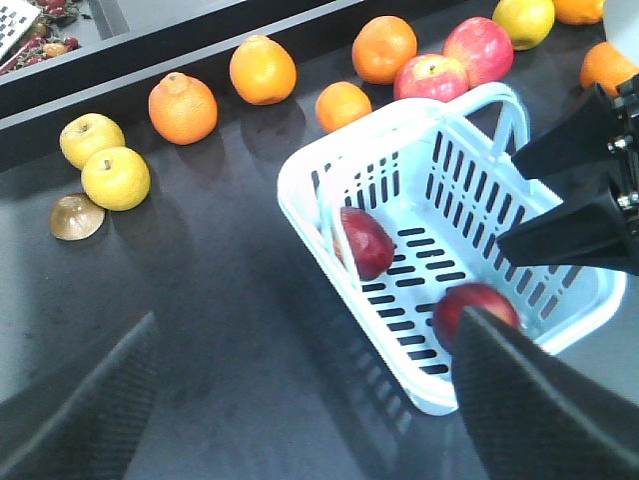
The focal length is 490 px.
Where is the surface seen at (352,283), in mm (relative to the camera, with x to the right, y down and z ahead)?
(37, 53, 402)

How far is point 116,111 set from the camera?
0.74 m

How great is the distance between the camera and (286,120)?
0.73m

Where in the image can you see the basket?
(300, 189)

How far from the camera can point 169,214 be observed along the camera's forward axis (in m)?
0.66

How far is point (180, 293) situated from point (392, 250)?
0.25 metres

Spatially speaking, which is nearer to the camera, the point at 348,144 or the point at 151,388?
the point at 151,388

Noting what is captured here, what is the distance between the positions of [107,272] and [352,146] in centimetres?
34.3

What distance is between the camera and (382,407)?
1.580 ft

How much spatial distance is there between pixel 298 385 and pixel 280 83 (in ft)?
1.34

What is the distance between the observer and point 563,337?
35.3 centimetres

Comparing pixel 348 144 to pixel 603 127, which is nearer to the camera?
pixel 603 127

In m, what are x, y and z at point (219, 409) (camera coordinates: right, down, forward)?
(-0.088, 0.191, 0.501)

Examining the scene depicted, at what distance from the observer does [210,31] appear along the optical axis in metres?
0.82

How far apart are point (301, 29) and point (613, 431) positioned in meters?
0.76

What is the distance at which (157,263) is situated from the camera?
0.61 meters

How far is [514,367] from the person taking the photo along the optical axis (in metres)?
0.10

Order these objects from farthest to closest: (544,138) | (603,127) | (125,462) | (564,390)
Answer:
(544,138) > (603,127) > (125,462) > (564,390)
